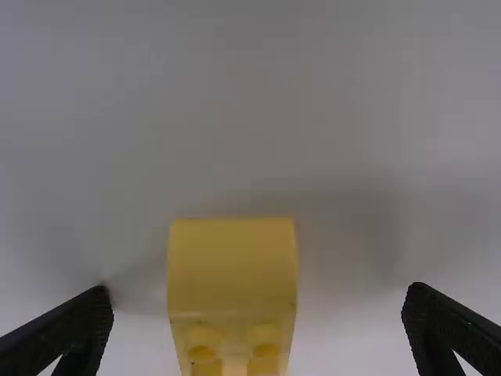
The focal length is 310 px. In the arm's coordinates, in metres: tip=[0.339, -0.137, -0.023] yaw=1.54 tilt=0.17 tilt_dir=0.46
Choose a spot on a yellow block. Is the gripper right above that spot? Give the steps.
Yellow block: at (232, 270)
Where the gripper would land: (258, 301)
Offset right in the picture: about -0.007 m
Offset up in the picture: about 0.022 m
Picture right, in the arm's axes = (cos(yaw), sin(yaw)) = (cos(1.54), sin(1.54)) = (0.031, 1.000)
Picture up, in the arm's axes = (-sin(yaw), cos(yaw)) = (-1.000, 0.031)
Move = offset right * picture right + offset up * picture up = -0.007 * (0.031, 1.000) + 0.022 * (-1.000, 0.031) = (-0.022, -0.006) m
Goal = tip + move = (0.339, -0.137) + (-0.022, -0.006) = (0.317, -0.143) m
Length of the move = sqrt((-0.022)^2 + (-0.006)^2) = 0.023 m
Lined up (within 0.02 m)? 0.023 >= 0.02, so no
